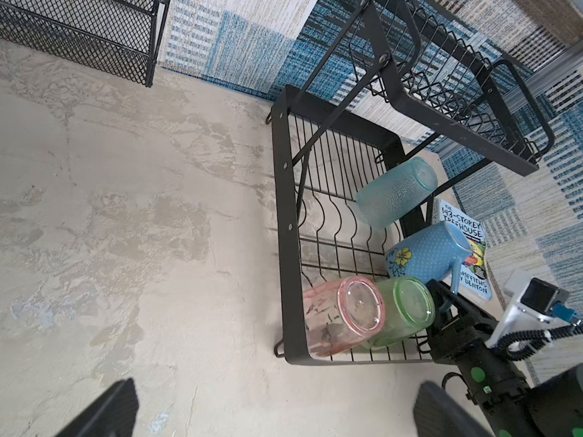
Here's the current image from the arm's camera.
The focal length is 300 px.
Input: Which way does the green tumbler at (408, 299) travel if it's shoved inward, toward the photo's middle, right or left?
Output: left
Input: If each object's y is its pixel distance from the top edge of the image, which is nearer zero, the green tumbler at (408, 299) or the pebbled teal tumbler at (393, 194)?
Output: the pebbled teal tumbler
Input: Which half of the frame is the better place to drop a tool that must not touch the green tumbler at (408, 299), right or left?
Output: left
